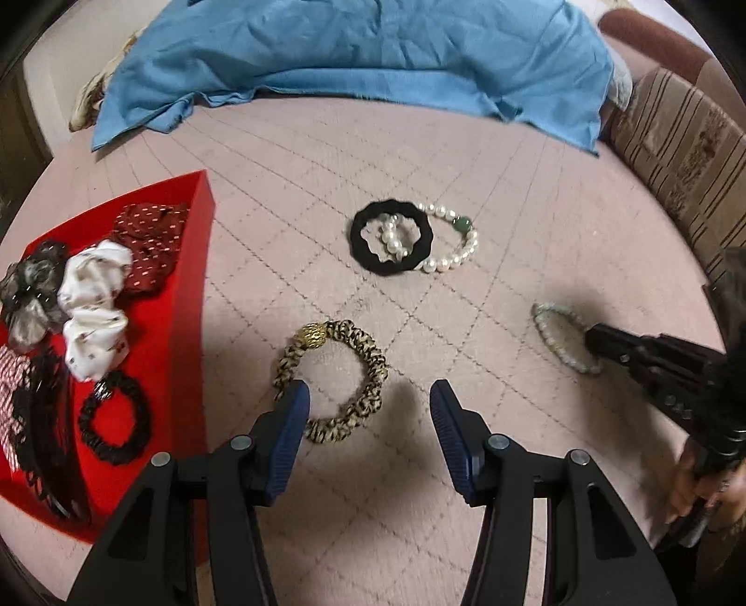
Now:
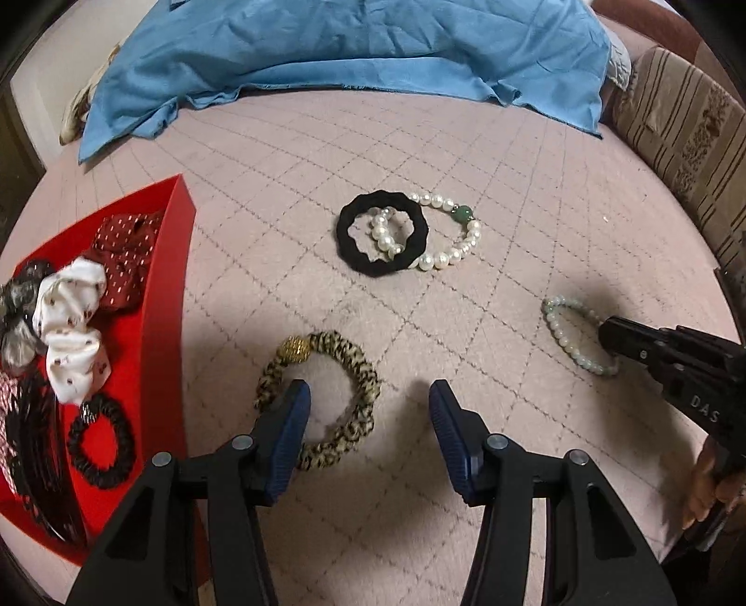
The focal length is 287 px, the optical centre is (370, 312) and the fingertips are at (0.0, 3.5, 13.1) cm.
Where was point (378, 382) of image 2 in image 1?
[386, 366]
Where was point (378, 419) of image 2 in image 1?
[385, 399]
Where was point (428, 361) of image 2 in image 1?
[430, 352]
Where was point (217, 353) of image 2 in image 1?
[236, 337]
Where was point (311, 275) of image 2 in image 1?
[327, 271]
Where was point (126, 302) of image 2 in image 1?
[150, 285]
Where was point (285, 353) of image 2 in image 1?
[303, 338]
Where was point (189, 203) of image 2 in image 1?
[210, 197]
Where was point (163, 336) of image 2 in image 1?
[185, 319]
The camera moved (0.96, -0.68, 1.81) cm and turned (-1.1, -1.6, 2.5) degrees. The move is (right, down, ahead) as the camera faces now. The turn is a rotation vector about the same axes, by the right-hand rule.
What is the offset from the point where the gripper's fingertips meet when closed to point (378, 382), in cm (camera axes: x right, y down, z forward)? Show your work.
In image 1: (386, 366)
Lens distortion: small
Corrected for the turn = (386, 366) rotated by (1.1, 1.6, -2.5) degrees = (396, 359)
Disparity in y = 359 - 382 = -23 px
Pixels from centre = 359 - 312 = 47 px
Depth = (focal length * move down - pixels from centre * move ahead) / disparity = (287 * (-0.68) - 47 * 1.81) / (-23) = (-195.16 - 85.07) / (-23) = -280.23 / (-23) = 12.2 cm
Right of the camera = (x - centre x) * depth / focal length = (378 - 370) * 12.2 / 287 = 0.3 cm
Down from the camera = (y - centre y) * depth / focal length = (382 - 312) * 12.2 / 287 = 3.0 cm
From the fingertips = (right, down, depth) - fingertips = (0.3, 3.0, 12.2) - (0.0, 3.5, 13.1) = (0.3, -0.5, -0.9) cm
Between the fingers? yes
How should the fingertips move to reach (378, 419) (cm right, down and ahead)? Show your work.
In image 1: (385, 399)
Lens distortion: small
Corrected for the turn = (385, 399) rotated by (1.1, 1.6, -2.5) degrees = (397, 392)
Disparity in y = 392 - 419 = -27 px
Pixels from centre = 392 - 312 = 80 px
Depth = (focal length * move down - pixels from centre * move ahead) / disparity = (287 * (-0.68) - 80 * 1.81) / (-27) = (-195.16 - 144.8) / (-27) = -339.96 / (-27) = 12.6 cm
Right of the camera: about 0.4 cm
Down from the camera: about 4.9 cm
From the fingertips = (right, down, depth) - fingertips = (0.4, 4.9, 12.6) - (0.0, 3.5, 13.1) = (0.4, 1.4, -0.5) cm
Between the fingers? maybe
